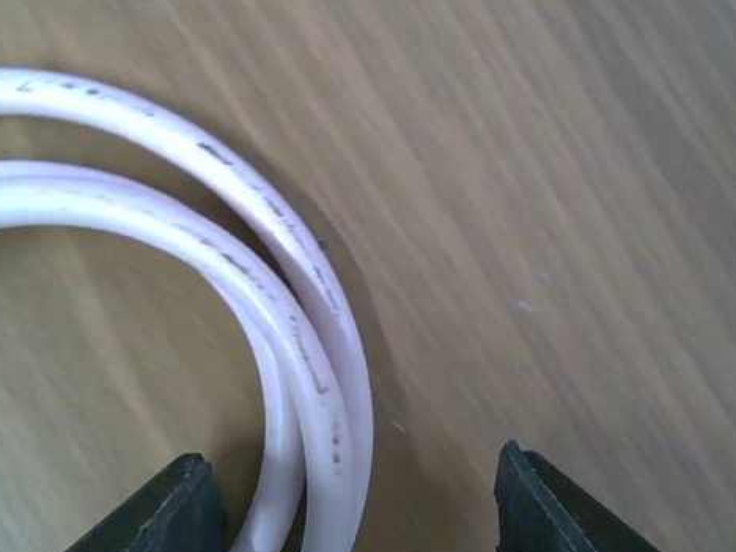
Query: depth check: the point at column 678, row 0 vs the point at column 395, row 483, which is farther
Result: point at column 678, row 0
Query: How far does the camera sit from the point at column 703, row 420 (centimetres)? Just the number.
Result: 11.4
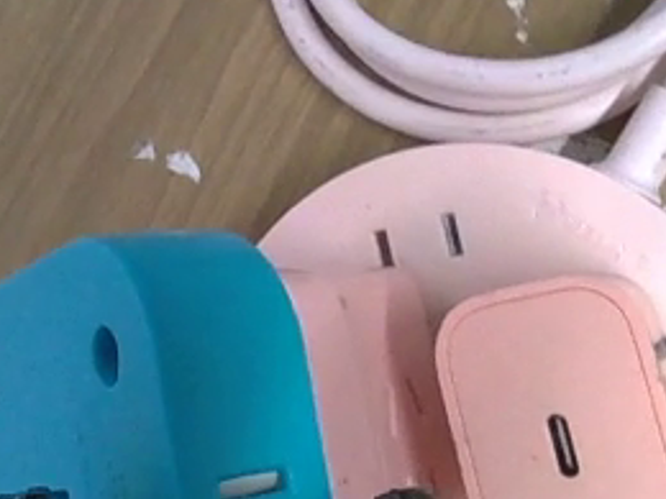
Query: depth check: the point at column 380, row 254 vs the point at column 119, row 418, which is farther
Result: point at column 380, row 254
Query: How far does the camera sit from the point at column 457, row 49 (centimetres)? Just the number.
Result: 21.4
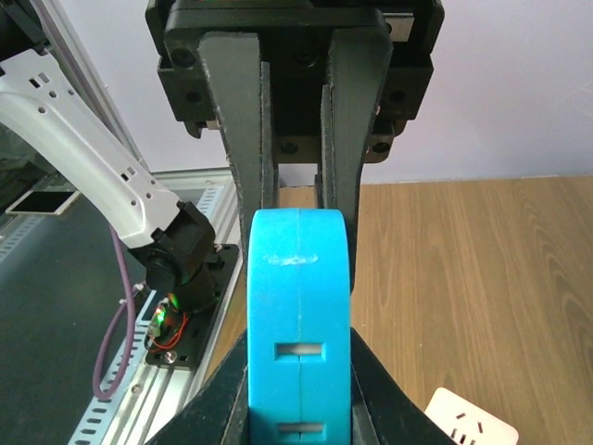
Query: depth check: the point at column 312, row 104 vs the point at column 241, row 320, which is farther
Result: point at column 241, row 320
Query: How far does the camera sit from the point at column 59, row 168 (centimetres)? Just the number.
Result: 33.7
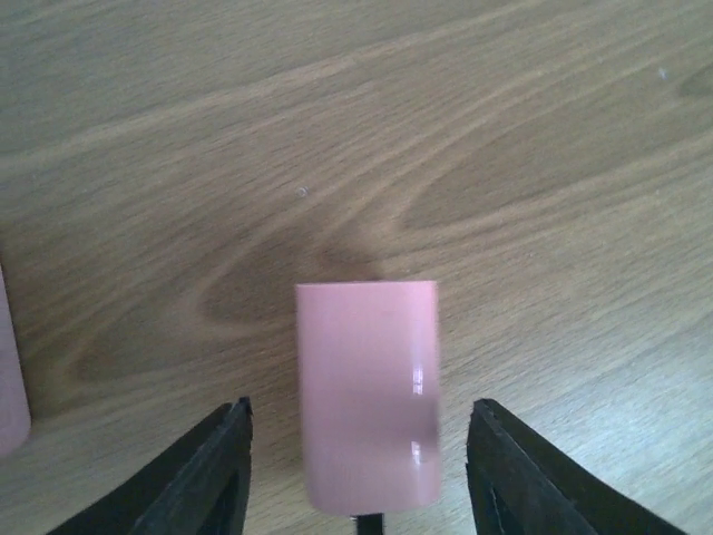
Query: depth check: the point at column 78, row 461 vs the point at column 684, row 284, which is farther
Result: point at column 684, row 284
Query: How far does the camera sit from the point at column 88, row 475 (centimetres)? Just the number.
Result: 11.2
